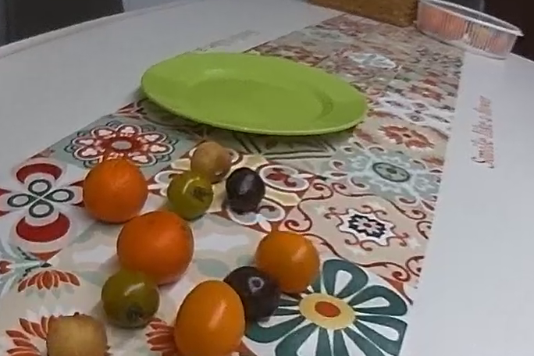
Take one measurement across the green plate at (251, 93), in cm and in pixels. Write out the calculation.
True span ≈ 22.0 cm
Opposite edges: (141, 81), (367, 106)
Apparent span = √((367 − 141)² + (106 − 81)²) = 227 px
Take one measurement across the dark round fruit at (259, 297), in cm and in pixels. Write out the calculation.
True span ≈ 2.6 cm
Opposite edges: (242, 267), (269, 315)
Apparent span = √((269 − 242)² + (315 − 267)²) = 55 px
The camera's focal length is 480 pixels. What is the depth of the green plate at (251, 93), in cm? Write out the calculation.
Depth = focal length × true span ÷ apparent span = 480 × 22.0 ÷ 227 = 46.5 cm
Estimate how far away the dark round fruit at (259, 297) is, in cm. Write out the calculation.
Depth = focal length × true span ÷ apparent span = 480 × 2.6 ÷ 55 = 22.7 cm
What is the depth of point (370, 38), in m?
0.84
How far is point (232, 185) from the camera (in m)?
0.30
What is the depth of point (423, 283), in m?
0.28
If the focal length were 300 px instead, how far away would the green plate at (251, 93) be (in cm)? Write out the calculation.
Depth = focal length × true span ÷ apparent span = 300 × 22.0 ÷ 227 = 29.1 cm
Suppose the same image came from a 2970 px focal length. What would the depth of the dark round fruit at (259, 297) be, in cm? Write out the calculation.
Depth = focal length × true span ÷ apparent span = 2970 × 2.6 ÷ 55 = 140.4 cm
